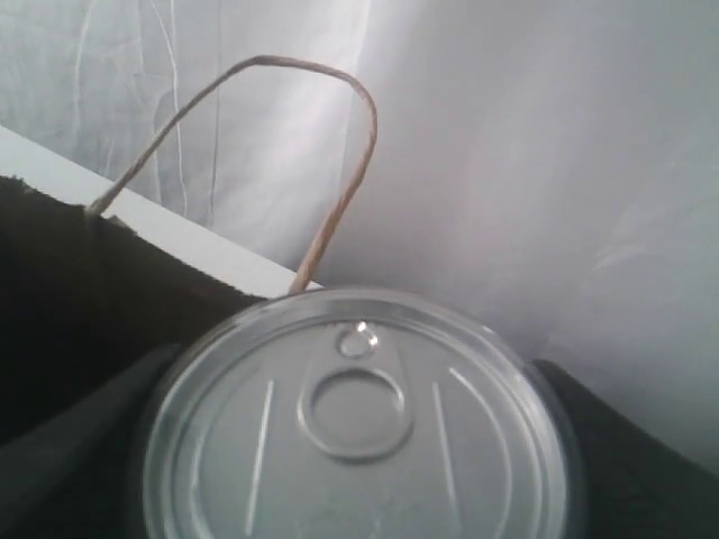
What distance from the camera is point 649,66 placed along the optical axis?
15.11 inches

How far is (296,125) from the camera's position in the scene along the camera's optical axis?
54.5cm

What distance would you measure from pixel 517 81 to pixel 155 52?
1.264ft

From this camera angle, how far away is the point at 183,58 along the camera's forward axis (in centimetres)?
58.0

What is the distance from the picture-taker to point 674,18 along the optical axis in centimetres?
36.3

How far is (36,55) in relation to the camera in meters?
0.69

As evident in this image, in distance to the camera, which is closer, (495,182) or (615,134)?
(615,134)

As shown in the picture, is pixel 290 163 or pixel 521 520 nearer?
pixel 521 520

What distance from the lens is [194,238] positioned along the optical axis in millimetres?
533

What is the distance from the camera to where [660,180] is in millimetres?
421

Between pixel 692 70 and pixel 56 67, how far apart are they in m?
0.68

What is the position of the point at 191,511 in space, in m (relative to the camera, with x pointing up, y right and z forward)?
(-0.030, -0.019, 0.063)

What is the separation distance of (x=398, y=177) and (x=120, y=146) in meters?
0.39

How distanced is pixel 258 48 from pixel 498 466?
515 millimetres

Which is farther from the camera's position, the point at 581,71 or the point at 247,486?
the point at 581,71

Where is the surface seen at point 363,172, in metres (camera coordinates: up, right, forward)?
(0.070, 0.004, 0.521)

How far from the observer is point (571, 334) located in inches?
20.89
